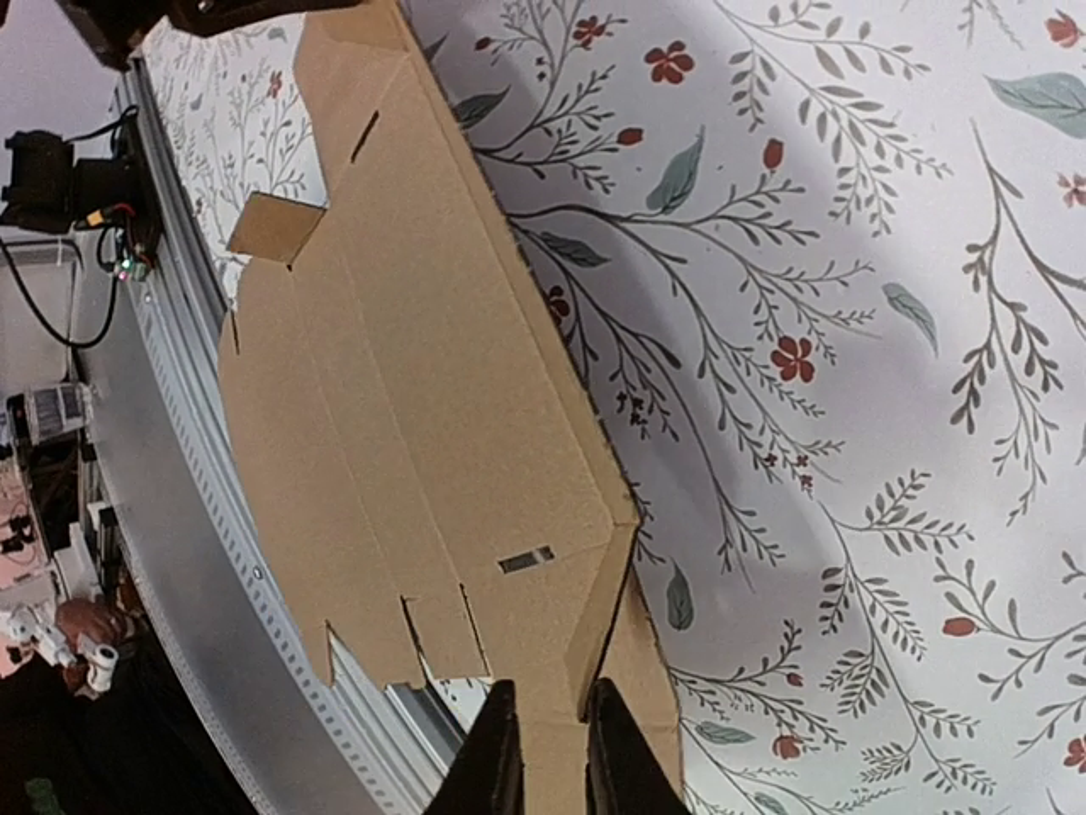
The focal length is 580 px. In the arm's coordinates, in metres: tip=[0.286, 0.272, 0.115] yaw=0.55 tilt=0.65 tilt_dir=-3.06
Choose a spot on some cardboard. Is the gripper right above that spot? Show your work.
Cardboard: pixel (443, 505)
Going straight down, the gripper lands at: (733, 519)
Gap right in the image ≈ -0.113 m
Gap up in the image ≈ -0.009 m, ignoring height (the point only appears above the landing spot because of the viewpoint)
Image right, in the arm's axes = (cos(yaw), sin(yaw)) = (cos(0.55), sin(0.55)) = (0.853, 0.523)
Image up, in the arm's axes = (-sin(yaw), cos(yaw)) = (-0.523, 0.853)
Move = gap right × image right + gap up × image up = -0.113 × (0.853, 0.523) + (-0.009) × (-0.523, 0.853) = (-0.092, -0.067) m
New position = tip + move = (0.286, 0.272) + (-0.092, -0.067) = (0.194, 0.205) m
Length of the move = √((-0.092)² + (-0.067)²) = 0.114 m
Lined up (within 0.02 m)? 0.114 ≥ 0.02, so no
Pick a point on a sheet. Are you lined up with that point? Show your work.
Sheet: pixel (798, 216)
Going straight down, the gripper lands at: (733, 519)
Gap right in the image ≈ 0.019 m
Gap up in the image ≈ 0.096 m
Image right, in the arm's axes = (cos(yaw), sin(yaw)) = (cos(0.55), sin(0.55)) = (0.853, 0.523)
Image up, in the arm's axes = (-sin(yaw), cos(yaw)) = (-0.523, 0.853)
Move = gap right × image right + gap up × image up = 0.019 × (0.853, 0.523) + 0.096 × (-0.523, 0.853) = (-0.034, 0.092) m
New position = tip + move = (0.286, 0.272) + (-0.034, 0.092) = (0.252, 0.364) m
Length of the move = √((-0.034)² + 0.092²) = 0.098 m
Lined up (within 0.02 m)? 0.098 ≥ 0.02, so no
